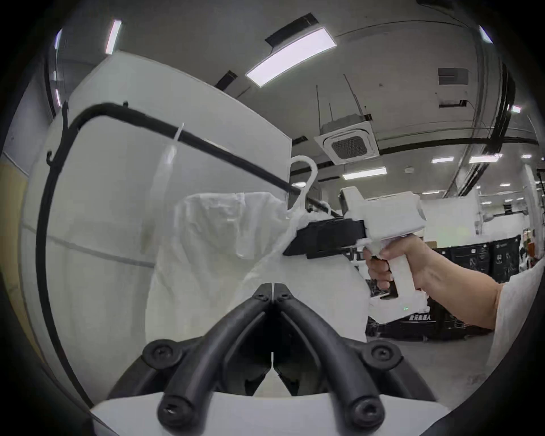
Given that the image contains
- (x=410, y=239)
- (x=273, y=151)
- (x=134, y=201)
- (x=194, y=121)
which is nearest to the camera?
(x=410, y=239)

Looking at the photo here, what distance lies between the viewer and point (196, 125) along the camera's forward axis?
518 mm

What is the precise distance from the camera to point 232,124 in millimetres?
631

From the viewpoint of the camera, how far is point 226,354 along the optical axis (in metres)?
0.047

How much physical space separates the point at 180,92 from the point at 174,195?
1.466 ft

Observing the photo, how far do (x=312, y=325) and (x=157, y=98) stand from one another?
0.760m

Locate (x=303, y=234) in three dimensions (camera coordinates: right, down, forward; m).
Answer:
(0.041, 0.020, 0.208)

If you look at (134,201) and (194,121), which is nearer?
(134,201)

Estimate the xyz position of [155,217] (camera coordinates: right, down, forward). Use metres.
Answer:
(-0.360, -0.005, 0.410)

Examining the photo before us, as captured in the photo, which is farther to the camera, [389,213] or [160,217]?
[160,217]

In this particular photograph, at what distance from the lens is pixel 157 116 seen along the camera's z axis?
40.7cm

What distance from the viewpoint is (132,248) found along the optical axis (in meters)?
0.349

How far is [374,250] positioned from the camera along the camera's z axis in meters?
0.184

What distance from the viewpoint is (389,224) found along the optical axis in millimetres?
170

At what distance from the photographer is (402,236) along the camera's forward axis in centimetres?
17.5

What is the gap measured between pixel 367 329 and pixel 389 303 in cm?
257.2

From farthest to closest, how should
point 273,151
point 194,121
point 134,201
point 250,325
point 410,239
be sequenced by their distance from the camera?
point 273,151, point 194,121, point 134,201, point 410,239, point 250,325

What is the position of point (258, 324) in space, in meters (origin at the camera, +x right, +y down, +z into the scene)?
(-0.008, 0.057, 0.075)

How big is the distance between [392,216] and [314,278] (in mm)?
131

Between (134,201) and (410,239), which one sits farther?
(134,201)

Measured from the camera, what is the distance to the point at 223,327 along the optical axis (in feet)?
0.197

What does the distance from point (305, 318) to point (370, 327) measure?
273.3 cm

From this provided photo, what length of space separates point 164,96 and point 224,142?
332 mm
